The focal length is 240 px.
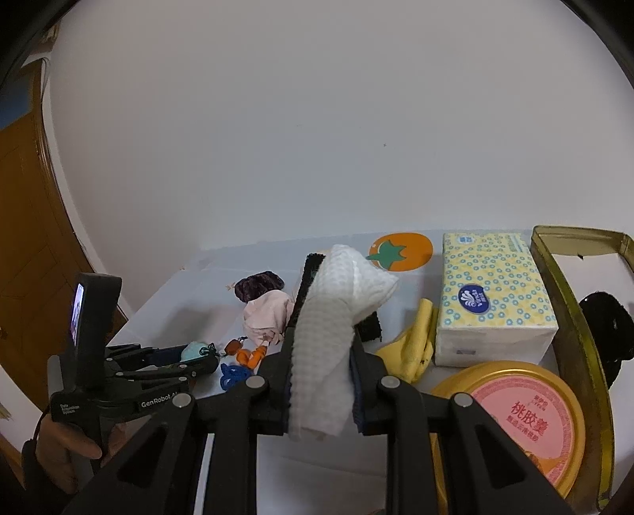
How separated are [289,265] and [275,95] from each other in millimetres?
231

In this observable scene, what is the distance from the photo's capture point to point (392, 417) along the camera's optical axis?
0.064 meters

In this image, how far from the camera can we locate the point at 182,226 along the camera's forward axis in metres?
0.470

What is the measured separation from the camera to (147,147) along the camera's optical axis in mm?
363

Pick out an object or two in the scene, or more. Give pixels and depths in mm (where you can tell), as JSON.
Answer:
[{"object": "tissue pack", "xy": [491, 293]}, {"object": "white waffle cloth", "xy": [332, 317], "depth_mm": 106}]

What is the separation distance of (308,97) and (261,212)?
0.199 metres

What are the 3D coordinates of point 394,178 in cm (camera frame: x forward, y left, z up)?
(28.4, -9.6, 11.8)

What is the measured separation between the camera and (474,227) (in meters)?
0.281

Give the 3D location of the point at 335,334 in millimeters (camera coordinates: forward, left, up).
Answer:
(98, -7, -26)

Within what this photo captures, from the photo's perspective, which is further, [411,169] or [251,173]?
[251,173]

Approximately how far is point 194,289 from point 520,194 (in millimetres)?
477

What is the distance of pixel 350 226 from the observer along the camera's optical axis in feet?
1.147

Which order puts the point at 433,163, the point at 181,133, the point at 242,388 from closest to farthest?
the point at 242,388 < the point at 433,163 < the point at 181,133

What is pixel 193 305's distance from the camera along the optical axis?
0.292 m

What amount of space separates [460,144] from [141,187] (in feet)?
2.055

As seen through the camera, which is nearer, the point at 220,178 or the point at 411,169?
the point at 411,169

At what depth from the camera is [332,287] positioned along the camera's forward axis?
12.3 cm

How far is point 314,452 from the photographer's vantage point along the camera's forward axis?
12.0cm
